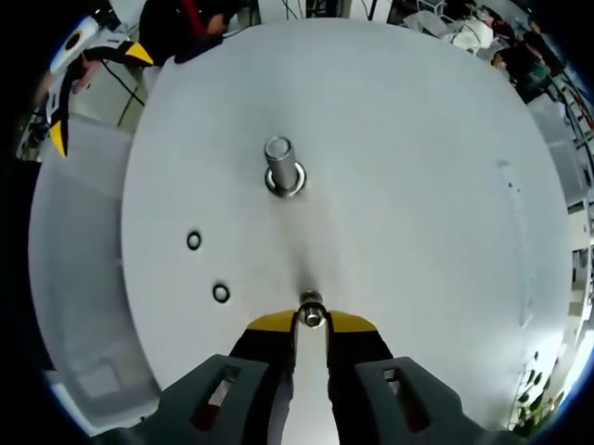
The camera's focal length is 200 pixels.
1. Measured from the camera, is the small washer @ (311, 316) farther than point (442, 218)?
no
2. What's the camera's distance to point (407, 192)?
17.8 centimeters
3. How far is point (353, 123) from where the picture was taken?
19.2 centimeters
